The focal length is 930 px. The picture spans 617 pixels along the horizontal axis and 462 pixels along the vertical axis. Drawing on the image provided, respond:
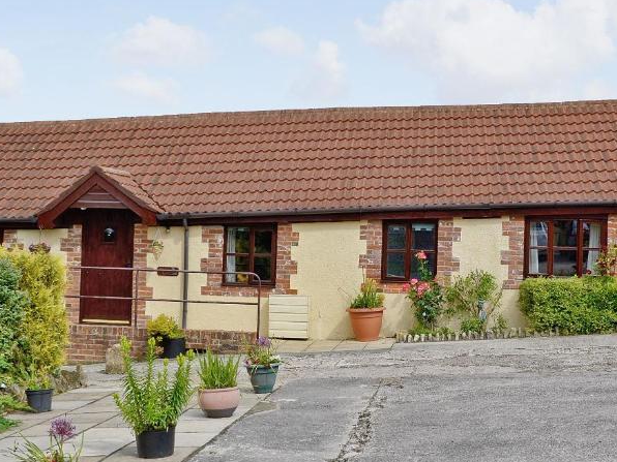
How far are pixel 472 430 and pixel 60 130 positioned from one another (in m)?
16.3

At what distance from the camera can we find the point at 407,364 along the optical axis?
1442 cm

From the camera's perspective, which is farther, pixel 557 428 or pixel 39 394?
pixel 39 394

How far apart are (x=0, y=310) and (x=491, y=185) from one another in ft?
33.0

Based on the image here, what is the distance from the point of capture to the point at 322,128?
21.4m

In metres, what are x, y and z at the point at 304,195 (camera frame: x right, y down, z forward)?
(-0.07, -0.72, 18.98)

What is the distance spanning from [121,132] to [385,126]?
6.40m

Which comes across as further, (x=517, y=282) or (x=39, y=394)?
(x=517, y=282)

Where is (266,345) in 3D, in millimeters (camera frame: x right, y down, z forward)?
(-559, 1531, 12472)

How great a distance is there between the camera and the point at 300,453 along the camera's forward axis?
8828 millimetres

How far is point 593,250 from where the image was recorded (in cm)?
1806

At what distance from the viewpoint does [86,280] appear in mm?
19840

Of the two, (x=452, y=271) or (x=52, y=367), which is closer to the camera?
(x=52, y=367)

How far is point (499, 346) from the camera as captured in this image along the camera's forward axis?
51.8 ft

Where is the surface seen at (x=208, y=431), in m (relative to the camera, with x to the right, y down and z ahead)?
(-1.06, 2.14, 9.98)

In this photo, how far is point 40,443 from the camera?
9.66m

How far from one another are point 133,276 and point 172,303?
1.01 m

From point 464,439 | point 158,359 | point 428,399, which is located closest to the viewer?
point 464,439

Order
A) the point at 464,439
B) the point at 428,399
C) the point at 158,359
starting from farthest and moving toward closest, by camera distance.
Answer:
1. the point at 158,359
2. the point at 428,399
3. the point at 464,439

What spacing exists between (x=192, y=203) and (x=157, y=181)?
1.42 m

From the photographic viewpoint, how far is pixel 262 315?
1874cm

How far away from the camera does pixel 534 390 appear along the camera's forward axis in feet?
37.3

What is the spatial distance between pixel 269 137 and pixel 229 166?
1.47 meters
